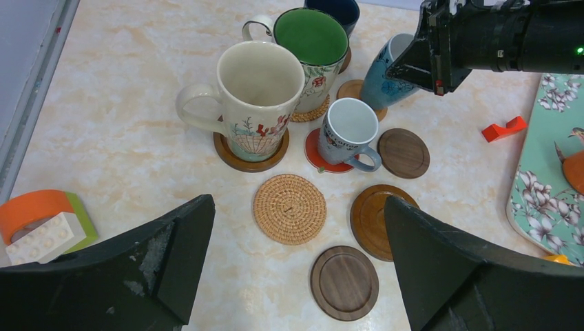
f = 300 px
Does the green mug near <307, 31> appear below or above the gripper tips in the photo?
Above.
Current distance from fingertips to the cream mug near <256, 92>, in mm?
About 268 mm.
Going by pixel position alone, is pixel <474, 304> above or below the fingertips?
Below.
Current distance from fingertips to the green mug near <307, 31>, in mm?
About 346 mm.
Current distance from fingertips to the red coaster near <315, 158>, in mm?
About 299 mm.
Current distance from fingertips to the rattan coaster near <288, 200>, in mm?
About 260 mm.
